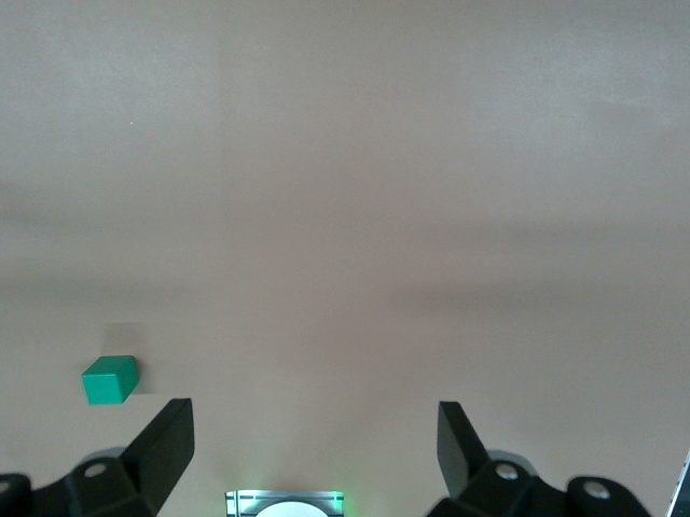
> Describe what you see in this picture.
A small teal-green cube sits on a plain pale surface, with two black gripper fingers and part of a lit device showing along the bottom edge.
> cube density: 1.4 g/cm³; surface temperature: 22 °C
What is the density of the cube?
1.4 g/cm³
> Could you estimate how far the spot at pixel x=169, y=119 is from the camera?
51.4 centimetres
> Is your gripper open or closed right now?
The gripper is open, with its two fingers spread well apart.
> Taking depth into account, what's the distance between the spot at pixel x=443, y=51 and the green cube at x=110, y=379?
61.0 centimetres
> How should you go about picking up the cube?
Line the fingers up with two opposite flat sides of the cube and close them gently.
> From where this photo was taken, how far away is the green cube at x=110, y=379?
56.6 centimetres
